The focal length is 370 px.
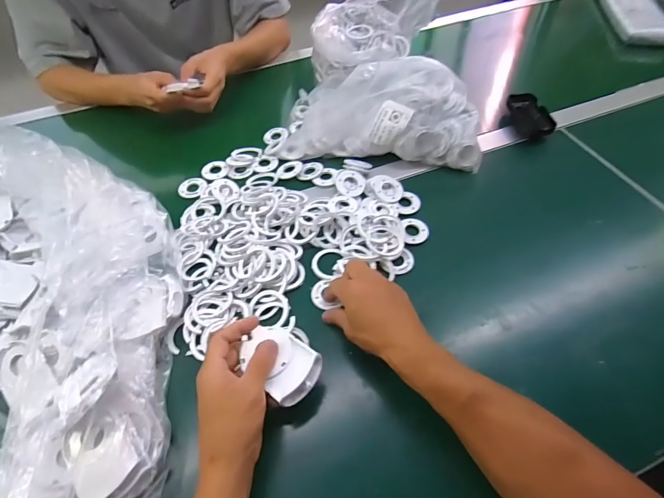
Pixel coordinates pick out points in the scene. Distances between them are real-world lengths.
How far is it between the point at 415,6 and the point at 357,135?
1.000 ft

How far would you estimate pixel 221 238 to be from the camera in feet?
1.722

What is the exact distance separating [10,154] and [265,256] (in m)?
0.404

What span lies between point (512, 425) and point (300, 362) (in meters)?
0.196

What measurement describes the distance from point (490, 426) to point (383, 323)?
4.91 inches

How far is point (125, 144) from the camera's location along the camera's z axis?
2.955 feet

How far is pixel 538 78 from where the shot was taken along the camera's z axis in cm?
152.1

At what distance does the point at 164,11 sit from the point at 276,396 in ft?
2.558

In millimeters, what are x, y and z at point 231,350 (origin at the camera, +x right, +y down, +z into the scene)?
(-105, 107, 389)

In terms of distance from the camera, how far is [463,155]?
590 mm

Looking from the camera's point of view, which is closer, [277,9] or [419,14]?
[419,14]

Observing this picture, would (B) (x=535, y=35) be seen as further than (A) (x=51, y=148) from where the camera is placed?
Yes

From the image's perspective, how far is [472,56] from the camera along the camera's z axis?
240.5 cm

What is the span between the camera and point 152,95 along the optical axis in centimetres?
64.0

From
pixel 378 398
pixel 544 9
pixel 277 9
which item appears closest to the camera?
pixel 378 398

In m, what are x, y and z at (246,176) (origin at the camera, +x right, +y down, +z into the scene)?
(-0.141, -0.121, 0.618)

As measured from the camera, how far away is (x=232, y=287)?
1.566ft

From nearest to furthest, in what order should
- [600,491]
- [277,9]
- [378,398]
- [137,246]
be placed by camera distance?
[600,491] < [378,398] < [137,246] < [277,9]

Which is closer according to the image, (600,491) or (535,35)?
(600,491)

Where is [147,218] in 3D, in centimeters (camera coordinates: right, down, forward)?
(-25.8, -4.3, 52.2)

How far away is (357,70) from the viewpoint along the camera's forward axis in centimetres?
62.2

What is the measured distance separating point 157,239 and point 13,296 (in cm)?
17.8

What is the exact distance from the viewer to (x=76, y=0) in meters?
0.699
